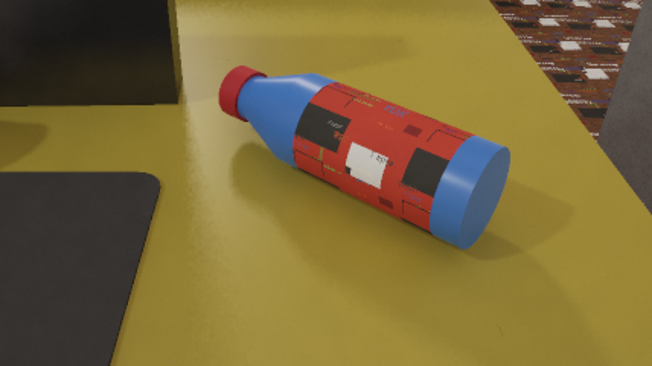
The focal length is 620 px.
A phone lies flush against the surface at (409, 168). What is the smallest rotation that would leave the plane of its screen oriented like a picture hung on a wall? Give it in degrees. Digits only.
34

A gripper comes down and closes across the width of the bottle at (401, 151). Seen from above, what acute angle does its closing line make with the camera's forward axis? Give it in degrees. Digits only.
38

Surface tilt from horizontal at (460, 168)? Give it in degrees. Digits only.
35

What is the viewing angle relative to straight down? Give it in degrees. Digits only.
54

